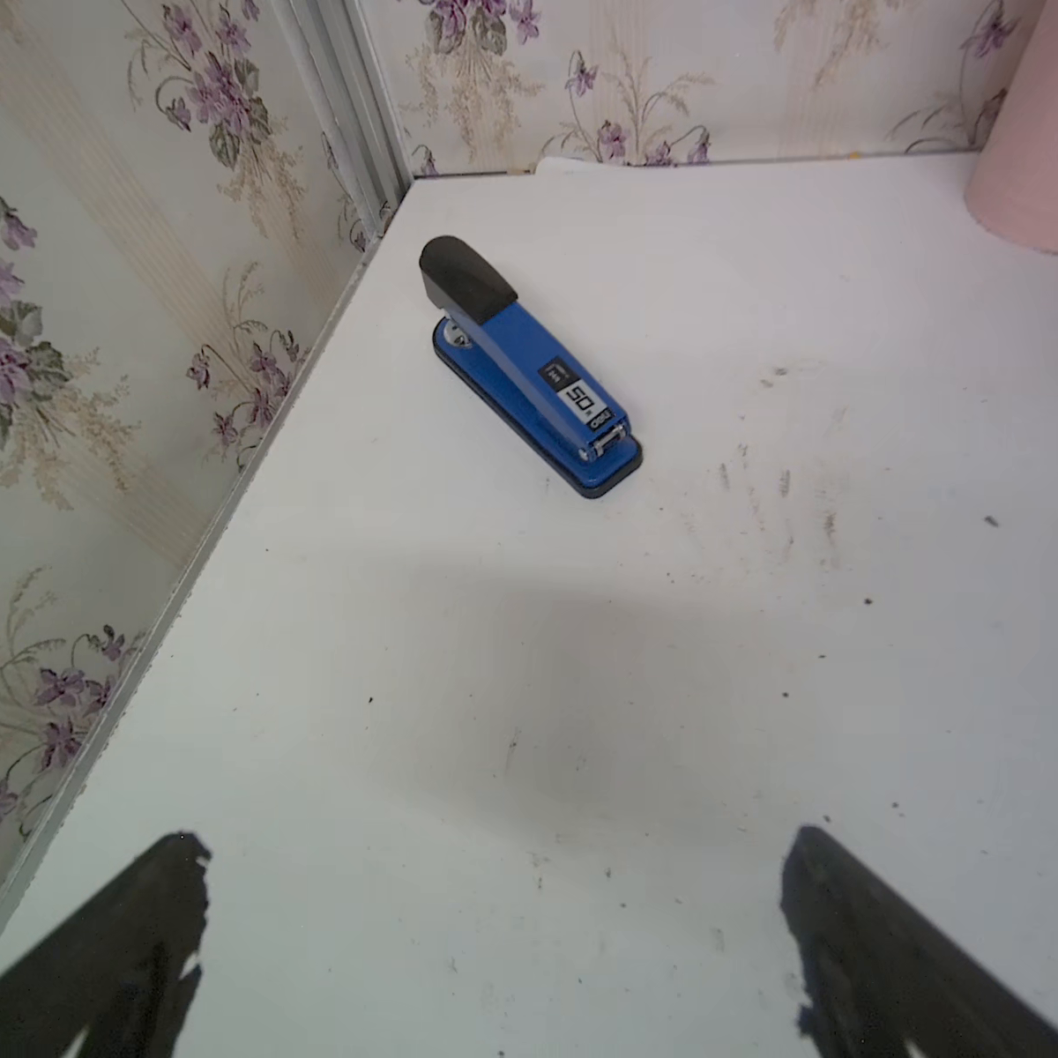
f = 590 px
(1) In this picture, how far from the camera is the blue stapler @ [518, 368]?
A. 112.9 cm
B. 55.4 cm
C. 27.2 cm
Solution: C.
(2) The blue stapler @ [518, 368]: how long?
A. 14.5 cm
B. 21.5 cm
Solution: A.
